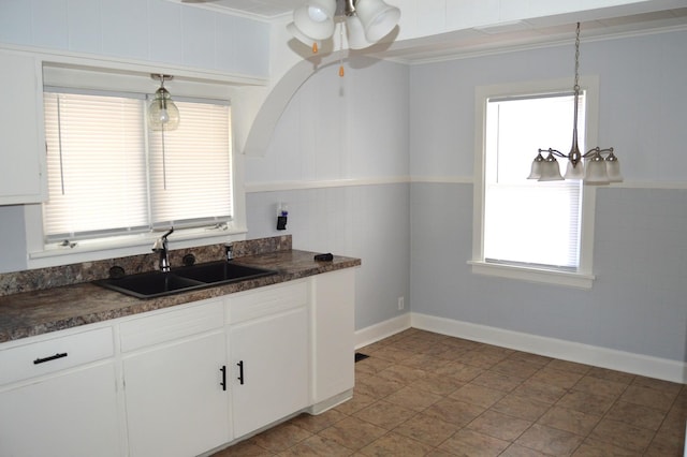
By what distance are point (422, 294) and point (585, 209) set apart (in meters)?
1.69

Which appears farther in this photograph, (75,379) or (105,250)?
(105,250)

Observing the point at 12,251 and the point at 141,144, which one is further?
the point at 141,144

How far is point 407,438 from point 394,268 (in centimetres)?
210

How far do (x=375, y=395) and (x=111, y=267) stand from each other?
193 cm

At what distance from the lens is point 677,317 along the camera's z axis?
4137 mm

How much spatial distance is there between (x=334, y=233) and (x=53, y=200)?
2.18 meters

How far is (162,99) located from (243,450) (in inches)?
79.3

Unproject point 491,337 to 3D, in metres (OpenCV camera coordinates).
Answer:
(1.28, 0.95, 5.07)

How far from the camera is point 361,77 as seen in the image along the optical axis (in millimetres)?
4773

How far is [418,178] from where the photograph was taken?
17.7 ft

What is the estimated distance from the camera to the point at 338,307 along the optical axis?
371cm

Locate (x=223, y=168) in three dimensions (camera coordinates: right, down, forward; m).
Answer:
(-0.79, -0.39, 3.85)

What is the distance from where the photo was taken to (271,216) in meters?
4.10

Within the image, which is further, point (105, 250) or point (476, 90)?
point (476, 90)

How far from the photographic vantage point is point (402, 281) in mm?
5418

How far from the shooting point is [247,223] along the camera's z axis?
394 cm

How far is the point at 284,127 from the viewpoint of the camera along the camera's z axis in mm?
4164

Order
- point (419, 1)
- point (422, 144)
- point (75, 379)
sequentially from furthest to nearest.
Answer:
point (422, 144) > point (419, 1) > point (75, 379)

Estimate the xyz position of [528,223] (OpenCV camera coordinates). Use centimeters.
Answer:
(152, -4, 478)

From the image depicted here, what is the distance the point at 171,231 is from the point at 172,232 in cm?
3

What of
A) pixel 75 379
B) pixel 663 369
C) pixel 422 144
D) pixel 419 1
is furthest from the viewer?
pixel 422 144

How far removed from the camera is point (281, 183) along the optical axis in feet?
13.7
